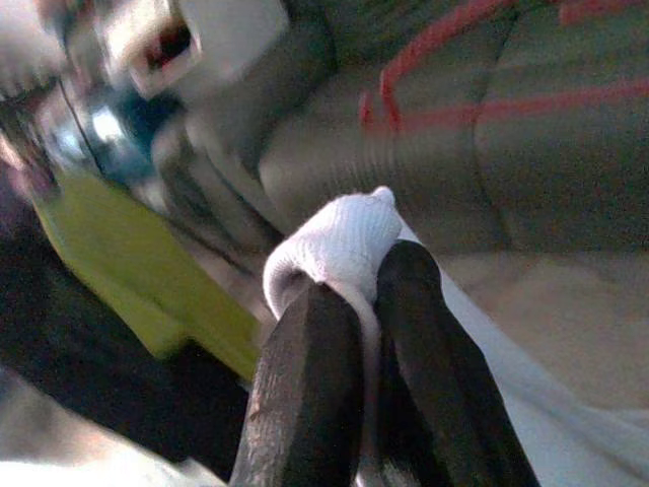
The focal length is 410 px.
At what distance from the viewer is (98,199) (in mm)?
791

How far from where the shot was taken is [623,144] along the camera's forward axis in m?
0.581

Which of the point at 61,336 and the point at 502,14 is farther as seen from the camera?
the point at 502,14

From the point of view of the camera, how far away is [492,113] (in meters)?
0.701

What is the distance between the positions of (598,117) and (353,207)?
2.176 feet

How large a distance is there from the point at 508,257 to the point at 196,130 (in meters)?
0.807

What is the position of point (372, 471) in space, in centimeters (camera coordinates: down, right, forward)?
(3.8, 0.7, 6.8)

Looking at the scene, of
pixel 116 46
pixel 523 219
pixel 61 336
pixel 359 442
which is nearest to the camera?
pixel 359 442

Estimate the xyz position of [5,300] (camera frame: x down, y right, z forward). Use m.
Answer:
(0.083, -0.462, 0.580)

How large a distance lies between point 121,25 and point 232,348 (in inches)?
34.59

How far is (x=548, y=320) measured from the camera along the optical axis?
83.2 centimetres

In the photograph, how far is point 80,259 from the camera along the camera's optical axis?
59.5 cm

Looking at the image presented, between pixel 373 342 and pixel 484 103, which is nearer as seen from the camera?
pixel 373 342

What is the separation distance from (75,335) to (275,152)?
0.558 m

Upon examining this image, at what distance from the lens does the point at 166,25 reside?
3.235ft

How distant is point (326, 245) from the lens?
7.6cm

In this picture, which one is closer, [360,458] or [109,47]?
[360,458]

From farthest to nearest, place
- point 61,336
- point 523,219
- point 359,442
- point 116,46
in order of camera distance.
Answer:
point 116,46
point 523,219
point 61,336
point 359,442

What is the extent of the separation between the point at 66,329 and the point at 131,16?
0.795 m

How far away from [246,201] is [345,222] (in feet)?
3.614

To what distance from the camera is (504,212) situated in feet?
2.597

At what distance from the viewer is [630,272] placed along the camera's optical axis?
2.676 ft

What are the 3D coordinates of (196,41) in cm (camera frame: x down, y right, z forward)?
(-49.0, -32.2, 99.1)
